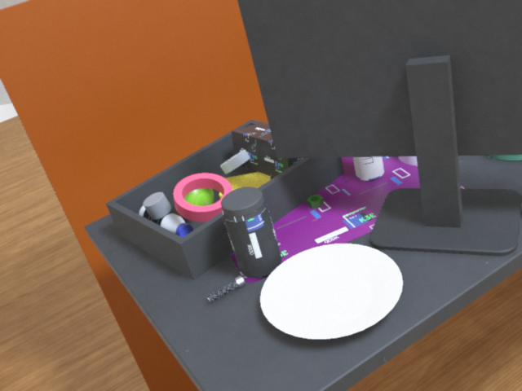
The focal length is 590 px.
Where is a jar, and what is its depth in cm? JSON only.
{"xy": [251, 231], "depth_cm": 89.2}
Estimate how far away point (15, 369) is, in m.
2.22
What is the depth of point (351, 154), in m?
0.95
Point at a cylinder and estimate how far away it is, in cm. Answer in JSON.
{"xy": [157, 205], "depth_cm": 107.3}
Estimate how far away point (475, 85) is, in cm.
81.2
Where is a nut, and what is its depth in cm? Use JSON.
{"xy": [315, 201], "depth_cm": 107.4}
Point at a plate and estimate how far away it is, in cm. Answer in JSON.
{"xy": [331, 291], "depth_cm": 87.0}
